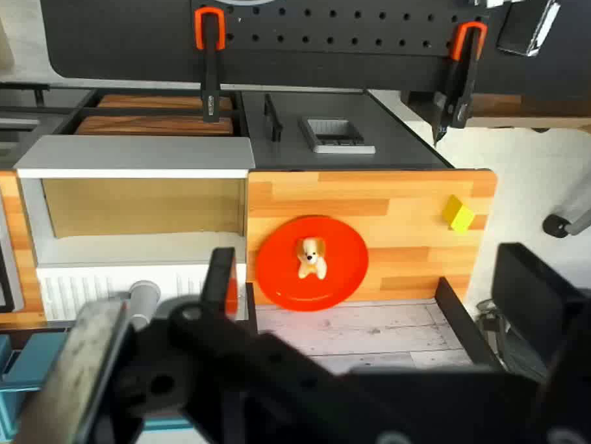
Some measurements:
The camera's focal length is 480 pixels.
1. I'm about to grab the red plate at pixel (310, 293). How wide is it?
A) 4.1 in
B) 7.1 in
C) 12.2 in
B
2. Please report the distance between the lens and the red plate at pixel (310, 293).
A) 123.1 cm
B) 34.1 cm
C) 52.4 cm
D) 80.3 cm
D
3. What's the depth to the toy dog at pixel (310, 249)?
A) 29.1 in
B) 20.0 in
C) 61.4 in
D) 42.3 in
A
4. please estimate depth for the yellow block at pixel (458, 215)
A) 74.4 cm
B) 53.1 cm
A
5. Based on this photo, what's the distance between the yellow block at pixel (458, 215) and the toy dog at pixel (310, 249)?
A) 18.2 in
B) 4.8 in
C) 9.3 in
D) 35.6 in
C
